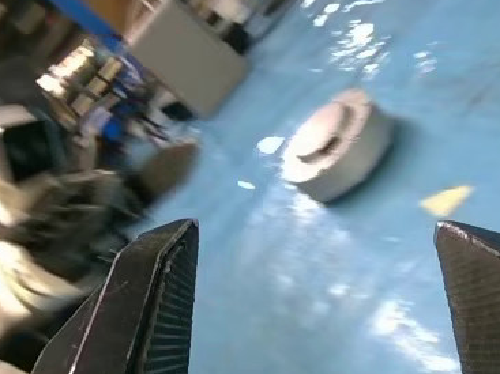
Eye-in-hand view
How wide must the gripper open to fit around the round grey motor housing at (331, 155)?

Around 8.1 centimetres

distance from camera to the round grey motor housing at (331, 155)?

Around 38.8 centimetres

